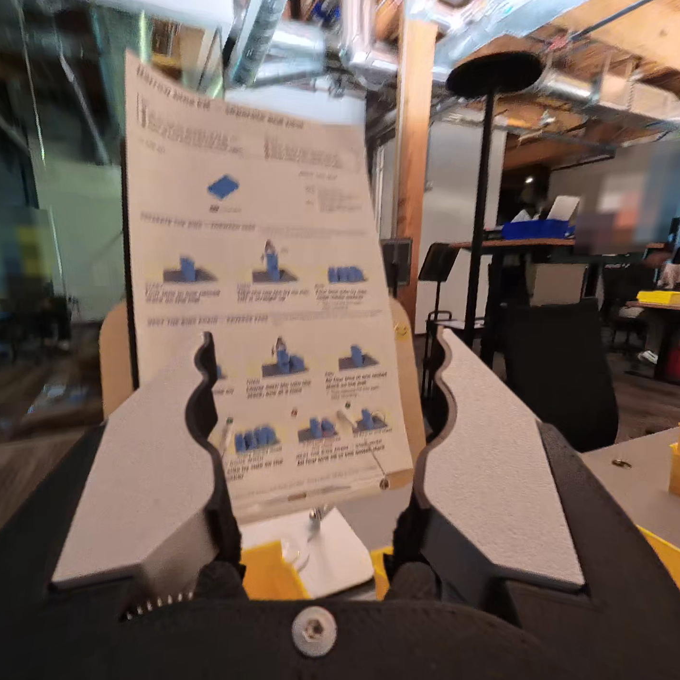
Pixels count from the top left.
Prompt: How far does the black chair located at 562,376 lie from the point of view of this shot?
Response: Approx. 1076 millimetres

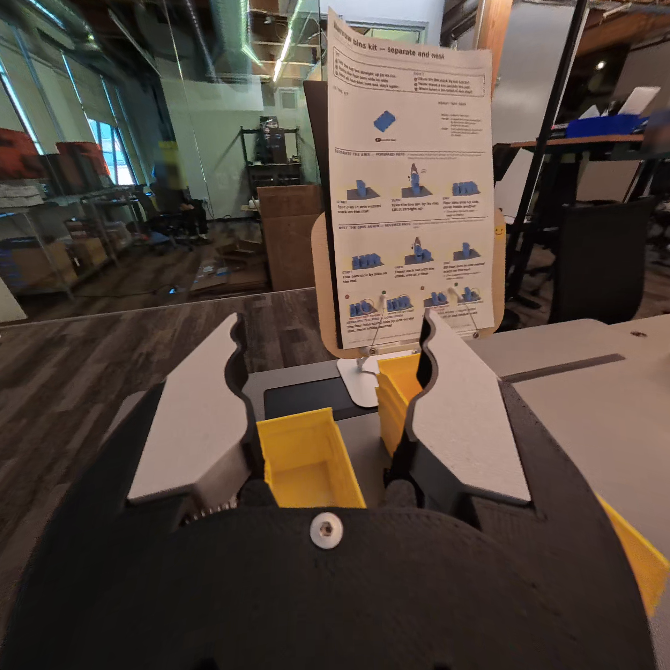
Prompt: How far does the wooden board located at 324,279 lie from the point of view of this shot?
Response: Approx. 433 millimetres

